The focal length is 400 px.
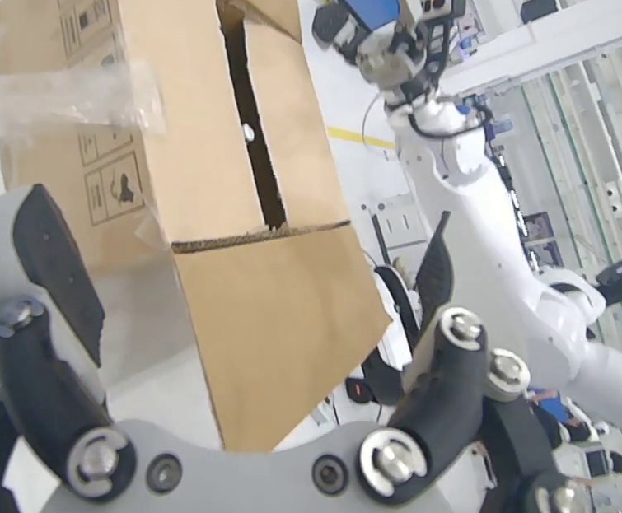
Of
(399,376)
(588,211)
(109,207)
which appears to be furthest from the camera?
(588,211)

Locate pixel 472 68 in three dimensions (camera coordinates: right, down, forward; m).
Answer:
(2.868, -3.312, 6.997)

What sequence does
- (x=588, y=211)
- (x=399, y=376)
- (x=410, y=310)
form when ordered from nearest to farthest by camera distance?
1. (x=399, y=376)
2. (x=410, y=310)
3. (x=588, y=211)

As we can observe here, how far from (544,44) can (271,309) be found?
798.6cm

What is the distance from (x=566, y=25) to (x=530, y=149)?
2131 millimetres

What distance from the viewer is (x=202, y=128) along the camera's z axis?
25.1cm

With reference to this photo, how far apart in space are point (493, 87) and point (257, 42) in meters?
8.127

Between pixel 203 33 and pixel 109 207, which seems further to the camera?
pixel 203 33

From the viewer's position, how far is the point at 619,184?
7.363 metres

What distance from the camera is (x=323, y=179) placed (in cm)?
44.0

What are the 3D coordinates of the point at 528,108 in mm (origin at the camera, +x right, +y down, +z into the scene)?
(3909, -2665, 7319)

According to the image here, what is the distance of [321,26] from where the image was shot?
0.445m

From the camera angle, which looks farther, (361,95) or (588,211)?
(588,211)

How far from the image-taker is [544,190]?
7.620 meters

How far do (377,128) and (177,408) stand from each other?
4.553 meters

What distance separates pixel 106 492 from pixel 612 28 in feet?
27.056

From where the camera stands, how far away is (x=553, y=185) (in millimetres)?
7560

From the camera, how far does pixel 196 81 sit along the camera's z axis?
254 millimetres

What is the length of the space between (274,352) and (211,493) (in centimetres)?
22.0

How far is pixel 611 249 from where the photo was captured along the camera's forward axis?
764.0 centimetres

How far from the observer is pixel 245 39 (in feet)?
1.200

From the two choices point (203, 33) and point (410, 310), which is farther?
point (410, 310)

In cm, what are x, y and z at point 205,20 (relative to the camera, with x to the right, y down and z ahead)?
(-8.0, -18.3, 27.6)
